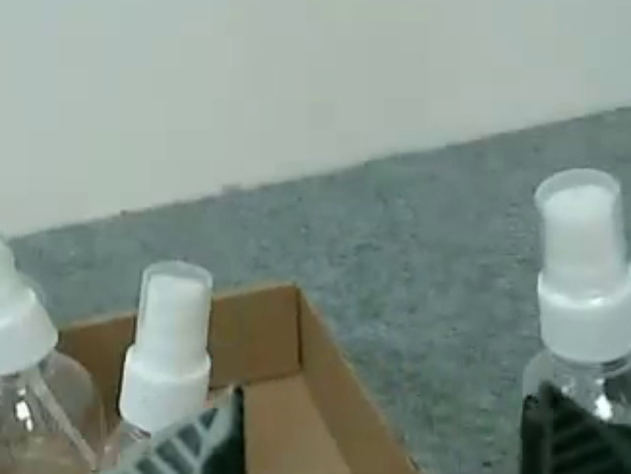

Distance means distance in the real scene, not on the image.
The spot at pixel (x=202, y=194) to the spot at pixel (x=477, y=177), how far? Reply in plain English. The spot at pixel (x=202, y=194) and the spot at pixel (x=477, y=177) are 20.3 centimeters apart.
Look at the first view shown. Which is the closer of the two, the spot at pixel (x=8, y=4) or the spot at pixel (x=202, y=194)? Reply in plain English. Depth-wise, of the spot at pixel (x=8, y=4) and the spot at pixel (x=202, y=194), the nearer is the spot at pixel (x=8, y=4).
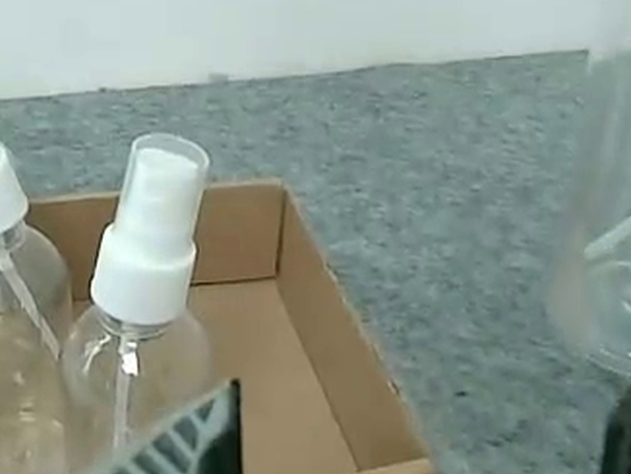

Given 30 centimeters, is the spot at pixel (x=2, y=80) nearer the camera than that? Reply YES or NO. NO
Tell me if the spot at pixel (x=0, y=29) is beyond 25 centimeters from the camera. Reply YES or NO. YES
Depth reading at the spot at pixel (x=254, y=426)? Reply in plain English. The spot at pixel (x=254, y=426) appears at a camera distance of 36.8 centimeters.
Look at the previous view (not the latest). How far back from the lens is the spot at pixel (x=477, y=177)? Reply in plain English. The spot at pixel (x=477, y=177) appears at a camera distance of 64.5 centimeters.
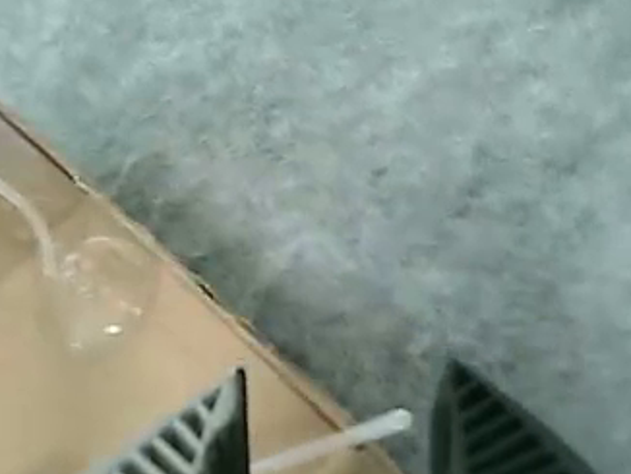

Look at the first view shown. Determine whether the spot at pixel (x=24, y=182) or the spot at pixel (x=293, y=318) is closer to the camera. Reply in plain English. In the comparison between the spot at pixel (x=24, y=182) and the spot at pixel (x=293, y=318), the closer to the camera is the spot at pixel (x=293, y=318).
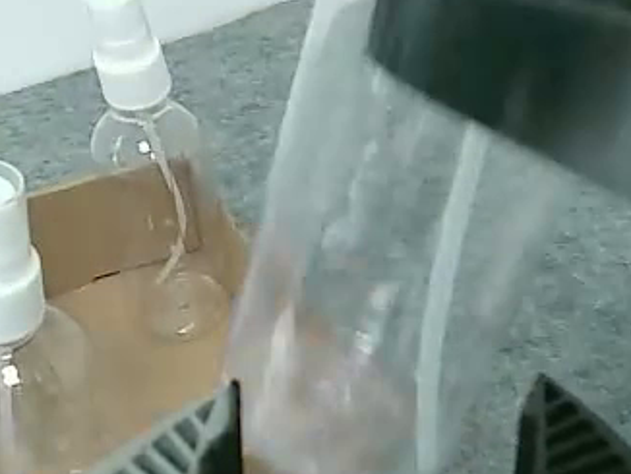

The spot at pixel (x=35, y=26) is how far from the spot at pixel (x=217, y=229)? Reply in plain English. The spot at pixel (x=217, y=229) and the spot at pixel (x=35, y=26) are 21.3 centimeters apart.
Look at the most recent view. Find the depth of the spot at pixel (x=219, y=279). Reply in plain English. By my estimate, the spot at pixel (x=219, y=279) is 37.6 centimeters from the camera.
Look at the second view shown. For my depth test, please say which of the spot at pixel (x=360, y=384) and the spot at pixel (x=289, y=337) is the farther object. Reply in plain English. Of the spot at pixel (x=360, y=384) and the spot at pixel (x=289, y=337), the camera is farther from the spot at pixel (x=289, y=337).
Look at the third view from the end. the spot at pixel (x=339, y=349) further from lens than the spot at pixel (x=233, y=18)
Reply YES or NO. NO
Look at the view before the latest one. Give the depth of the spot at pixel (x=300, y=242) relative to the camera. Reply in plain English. The spot at pixel (x=300, y=242) is at a depth of 21.3 centimeters.
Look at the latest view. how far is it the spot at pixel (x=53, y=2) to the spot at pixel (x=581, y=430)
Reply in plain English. The estimated distance from the spot at pixel (x=581, y=430) to the spot at pixel (x=53, y=2) is 46.3 centimeters.
